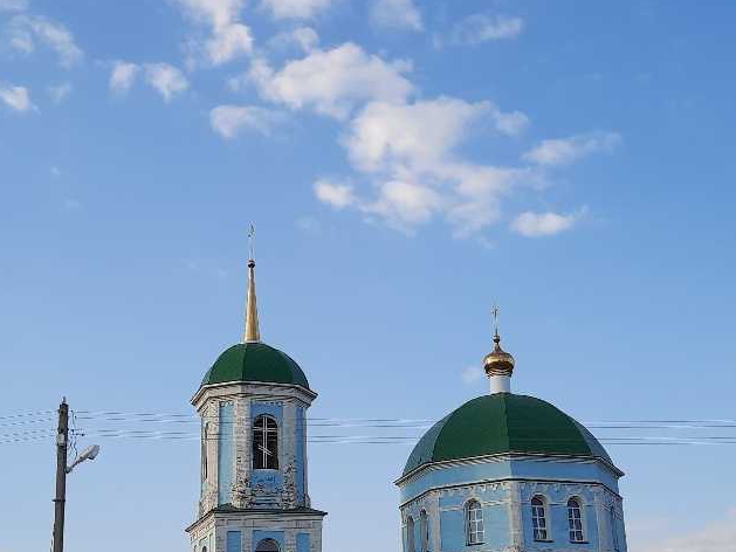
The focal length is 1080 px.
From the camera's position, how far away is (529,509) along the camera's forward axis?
33975 millimetres

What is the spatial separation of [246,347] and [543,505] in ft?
34.9

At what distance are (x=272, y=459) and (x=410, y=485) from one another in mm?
6258

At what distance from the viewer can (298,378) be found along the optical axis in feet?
113

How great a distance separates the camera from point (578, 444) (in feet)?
116

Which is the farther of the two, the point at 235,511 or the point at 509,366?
the point at 509,366

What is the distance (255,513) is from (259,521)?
0.24m

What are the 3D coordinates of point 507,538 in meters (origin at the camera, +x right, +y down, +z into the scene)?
(4.30, 8.17, 33.51)

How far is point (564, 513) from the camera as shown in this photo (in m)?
34.2

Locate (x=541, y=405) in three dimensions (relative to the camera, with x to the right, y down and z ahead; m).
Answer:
(5.79, 4.38, 36.58)

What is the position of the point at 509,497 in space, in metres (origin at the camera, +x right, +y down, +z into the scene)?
(4.42, 6.97, 33.92)

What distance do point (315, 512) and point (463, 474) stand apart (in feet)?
18.2

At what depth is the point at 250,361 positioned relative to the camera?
3396 cm

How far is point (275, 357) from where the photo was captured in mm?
34513

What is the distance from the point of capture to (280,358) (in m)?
34.6

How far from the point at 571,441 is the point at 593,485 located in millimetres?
1571

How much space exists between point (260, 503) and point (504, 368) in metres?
10.9

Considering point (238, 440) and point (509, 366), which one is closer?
point (238, 440)

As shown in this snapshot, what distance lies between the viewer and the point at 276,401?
110 ft

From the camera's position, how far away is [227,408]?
3341 cm
